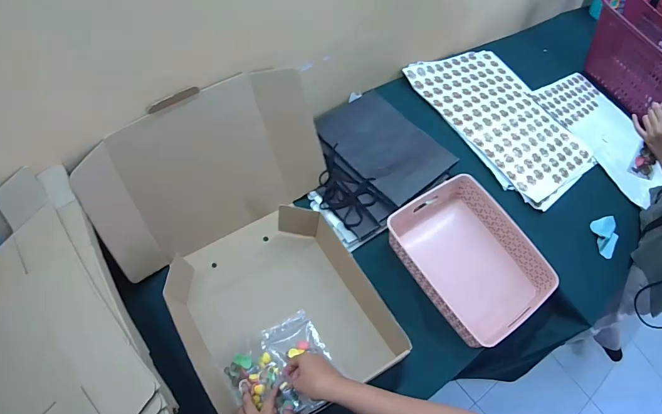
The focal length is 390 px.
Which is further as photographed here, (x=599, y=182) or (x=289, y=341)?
(x=599, y=182)

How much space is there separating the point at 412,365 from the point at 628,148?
0.977 meters

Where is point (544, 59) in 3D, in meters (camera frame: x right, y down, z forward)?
(0.780, -0.539, 1.179)

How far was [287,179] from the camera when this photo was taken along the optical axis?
2.625ft

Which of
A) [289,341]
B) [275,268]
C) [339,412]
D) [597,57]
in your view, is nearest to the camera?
[339,412]

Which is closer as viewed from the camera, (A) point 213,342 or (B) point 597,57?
(A) point 213,342

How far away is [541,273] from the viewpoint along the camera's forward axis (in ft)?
2.308

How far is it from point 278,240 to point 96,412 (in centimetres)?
49.6

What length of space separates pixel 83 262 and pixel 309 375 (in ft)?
1.258

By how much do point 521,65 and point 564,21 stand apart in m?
0.578

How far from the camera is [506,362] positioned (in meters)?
0.727

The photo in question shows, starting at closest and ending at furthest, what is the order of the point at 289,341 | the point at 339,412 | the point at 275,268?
the point at 339,412, the point at 289,341, the point at 275,268

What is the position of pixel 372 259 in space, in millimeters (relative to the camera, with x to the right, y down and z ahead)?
(84, 107, 781)

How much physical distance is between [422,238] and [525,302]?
0.268 m

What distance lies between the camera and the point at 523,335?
26.92 inches

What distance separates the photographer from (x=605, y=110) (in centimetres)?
105.3

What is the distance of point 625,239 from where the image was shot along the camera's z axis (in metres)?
0.770

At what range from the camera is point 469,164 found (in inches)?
33.88

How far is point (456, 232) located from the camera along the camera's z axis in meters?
0.821

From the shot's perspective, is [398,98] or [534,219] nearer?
[534,219]

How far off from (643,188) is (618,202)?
0.138m

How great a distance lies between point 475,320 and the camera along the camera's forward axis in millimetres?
705

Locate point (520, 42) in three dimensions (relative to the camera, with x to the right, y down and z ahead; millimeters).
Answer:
(708, -622, 1229)
